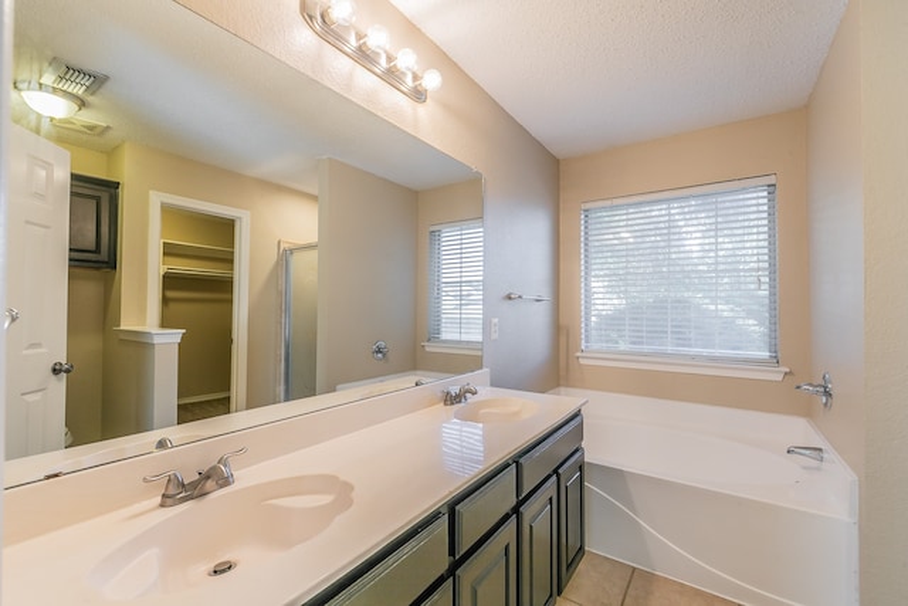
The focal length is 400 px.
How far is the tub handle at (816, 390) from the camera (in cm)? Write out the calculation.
Opposite edges: (795, 387), (832, 387)
Actual size ≈ 17.8 cm
Size in pixels = 832 − 795 = 37 px
Depth = focal length × actual size ÷ size in pixels = 400 × 17.8 ÷ 37 = 192.4 cm
